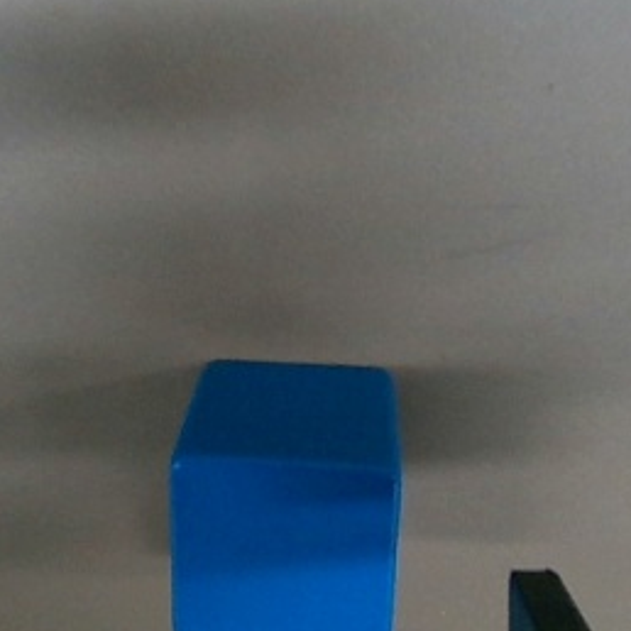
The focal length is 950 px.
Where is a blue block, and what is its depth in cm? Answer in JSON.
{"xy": [287, 502], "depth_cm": 20.7}
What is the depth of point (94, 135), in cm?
23.2
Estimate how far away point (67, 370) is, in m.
0.25
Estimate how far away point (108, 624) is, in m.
0.28
